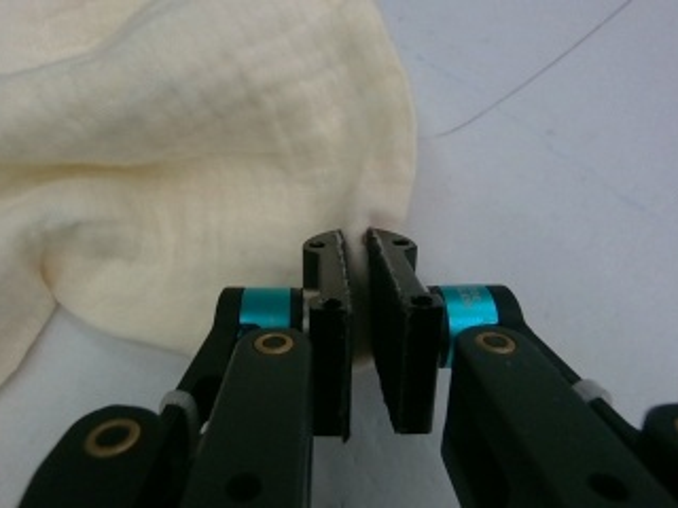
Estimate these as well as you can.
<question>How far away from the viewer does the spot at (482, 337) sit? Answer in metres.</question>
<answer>Approx. 0.07 metres.</answer>
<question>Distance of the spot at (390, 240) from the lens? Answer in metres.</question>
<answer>Approx. 0.10 metres.</answer>
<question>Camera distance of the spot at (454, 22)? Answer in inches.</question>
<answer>Approx. 6 inches.</answer>
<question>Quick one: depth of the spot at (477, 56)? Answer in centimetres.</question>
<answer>Approx. 15 centimetres.</answer>
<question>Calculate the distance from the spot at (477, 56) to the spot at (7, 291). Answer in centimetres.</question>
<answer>Approx. 15 centimetres.</answer>
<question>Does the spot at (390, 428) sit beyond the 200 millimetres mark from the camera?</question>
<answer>No.</answer>
